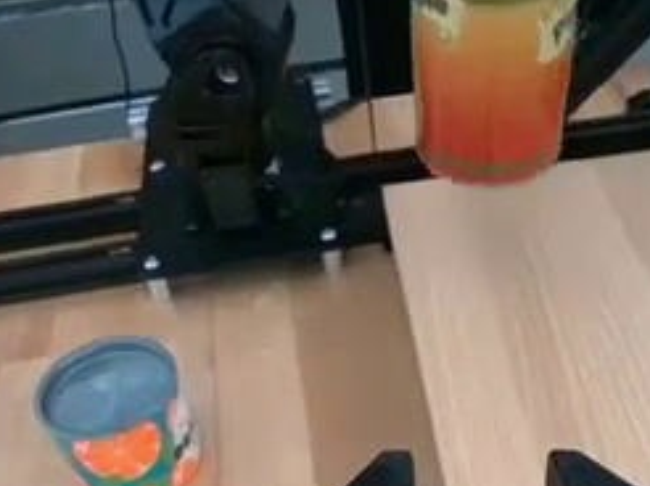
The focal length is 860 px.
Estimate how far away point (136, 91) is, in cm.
243.0
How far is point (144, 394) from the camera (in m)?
0.389
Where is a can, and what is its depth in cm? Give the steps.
Location: (114, 418)
Edge pixels: (59, 446), (185, 406)
Span in the image = √((185 - 59)² + (446 - 406)²) = 132 px
Actual span ≈ 5.6 cm
Depth = focal length × actual span / span in the image = 860 × 5.6 / 132 = 36.5 cm
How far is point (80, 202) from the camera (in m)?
0.559
